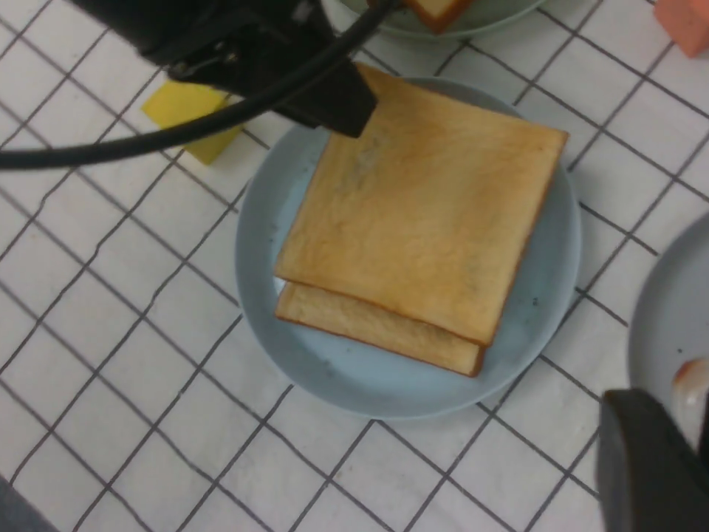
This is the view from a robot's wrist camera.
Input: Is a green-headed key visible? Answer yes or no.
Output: no
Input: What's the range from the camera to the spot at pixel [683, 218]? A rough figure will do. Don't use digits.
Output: thirty-five centimetres
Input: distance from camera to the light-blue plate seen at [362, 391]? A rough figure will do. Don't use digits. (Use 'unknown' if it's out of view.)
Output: thirty-six centimetres
